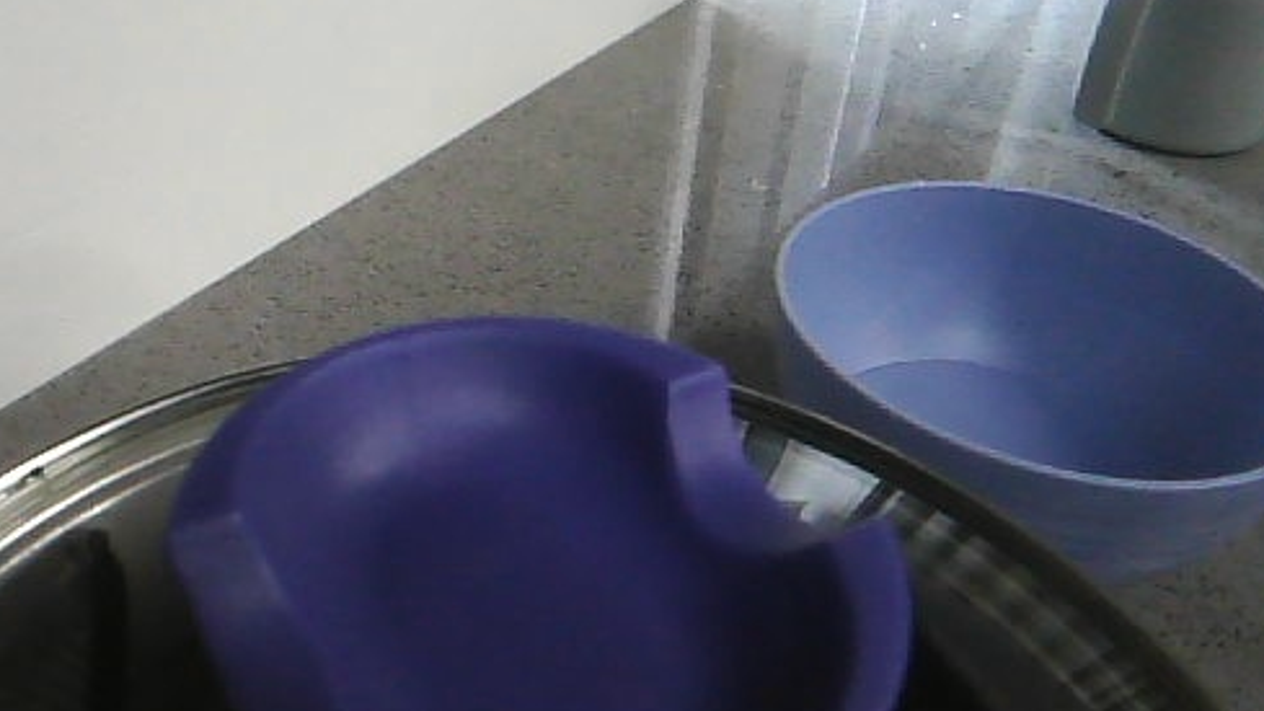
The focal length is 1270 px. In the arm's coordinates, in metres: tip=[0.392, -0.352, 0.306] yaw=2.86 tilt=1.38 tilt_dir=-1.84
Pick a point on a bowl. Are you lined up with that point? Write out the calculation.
Bowl: pixel (520, 626)
Spot straight below the gripper: (470, 626)
Gap right in the picture: about 0.004 m
Gap up in the picture: about -0.006 m
Picture right, in the arm's axes = (cos(yaw), sin(yaw)) = (cos(2.86), sin(2.86)) = (-0.961, 0.278)
Picture up, in the arm's axes = (-sin(yaw), cos(yaw)) = (-0.278, -0.961)
Move = gap right * picture right + gap up * picture up = 0.004 * (-0.961, 0.278) + (-0.006) * (-0.278, -0.961) = (-0.002, 0.007) m
Goal = tip + move = (0.392, -0.352) + (-0.002, 0.007) = (0.390, -0.345) m
Distance to move = sqrt((-0.002)^2 + 0.007^2) = 0.007 m
Lined up (within 0.02 m)? 0.007 < 0.02, so yes
